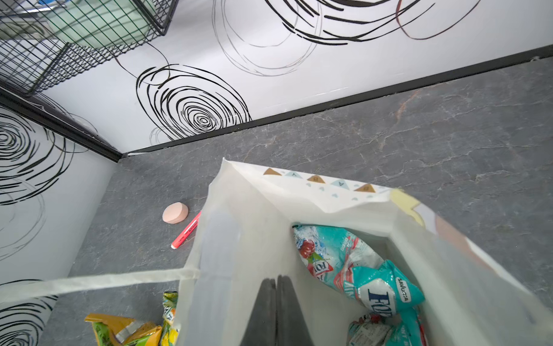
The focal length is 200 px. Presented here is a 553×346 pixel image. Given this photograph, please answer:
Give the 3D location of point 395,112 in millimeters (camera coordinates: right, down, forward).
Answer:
(230, -110, 395)

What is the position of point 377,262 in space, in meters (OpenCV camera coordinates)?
(0.112, 0.093, 0.228)

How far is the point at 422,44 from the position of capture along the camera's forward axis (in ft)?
1.213

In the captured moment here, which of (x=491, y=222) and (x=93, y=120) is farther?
(x=93, y=120)

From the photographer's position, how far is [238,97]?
519 mm

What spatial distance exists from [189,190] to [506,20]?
683mm

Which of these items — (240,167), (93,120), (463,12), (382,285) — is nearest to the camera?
(240,167)

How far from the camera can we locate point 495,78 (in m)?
0.348

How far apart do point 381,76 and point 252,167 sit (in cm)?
42.0

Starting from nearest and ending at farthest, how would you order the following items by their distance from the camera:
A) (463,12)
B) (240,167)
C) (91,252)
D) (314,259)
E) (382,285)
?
(240,167), (382,285), (314,259), (463,12), (91,252)

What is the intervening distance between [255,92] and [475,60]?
0.440 metres

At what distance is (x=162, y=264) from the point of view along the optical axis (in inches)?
18.16

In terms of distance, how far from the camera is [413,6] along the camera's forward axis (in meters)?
0.325

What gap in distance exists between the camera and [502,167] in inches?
11.63

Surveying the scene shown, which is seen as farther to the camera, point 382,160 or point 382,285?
point 382,160

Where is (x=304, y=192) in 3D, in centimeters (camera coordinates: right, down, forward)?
(1.9, 1.2, 14.2)

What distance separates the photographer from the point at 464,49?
1.208ft

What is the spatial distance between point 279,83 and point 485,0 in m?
0.354

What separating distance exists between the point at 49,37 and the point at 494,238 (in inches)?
22.28

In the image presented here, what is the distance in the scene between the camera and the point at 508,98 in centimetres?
32.8

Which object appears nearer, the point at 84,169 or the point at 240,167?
the point at 240,167

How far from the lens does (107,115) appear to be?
0.629m

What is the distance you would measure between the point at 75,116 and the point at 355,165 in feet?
2.795
